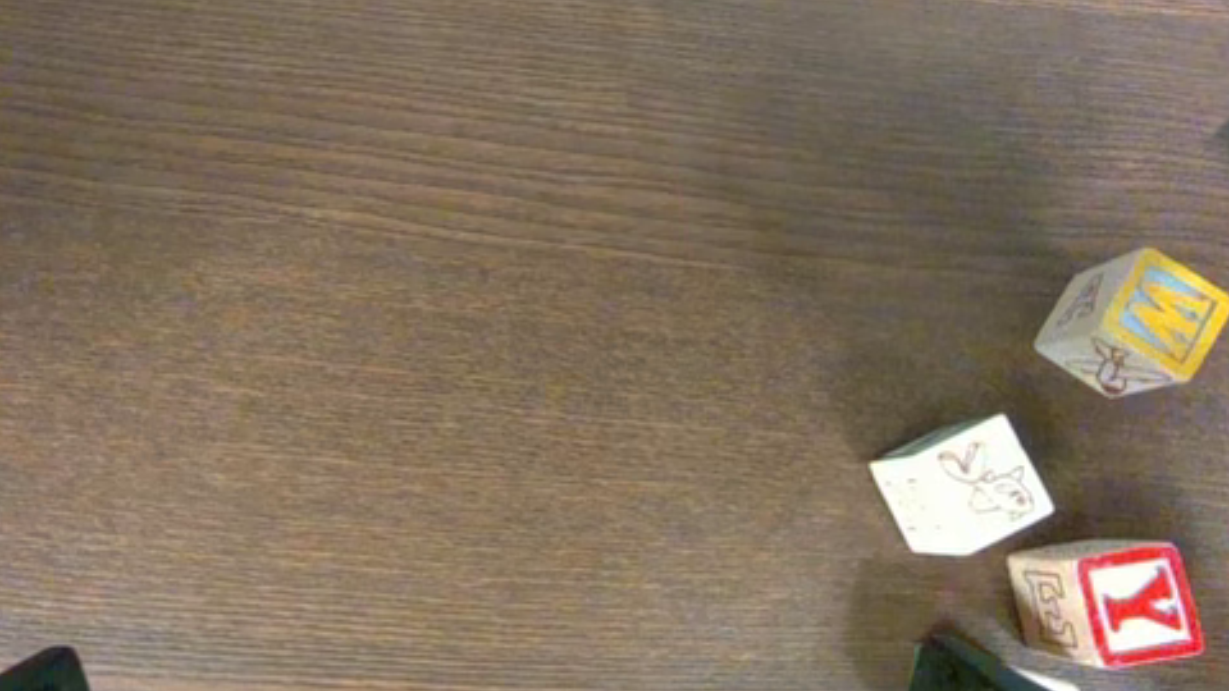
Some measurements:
What's the distance from my viewpoint to the yellow block @ <1166, 316>? Reply in plain English. -> That's 23.9 cm.
To grasp the yellow block @ <1166, 316>, what opening width is needed? Reply in plain English. -> Roughly 2.9 cm.
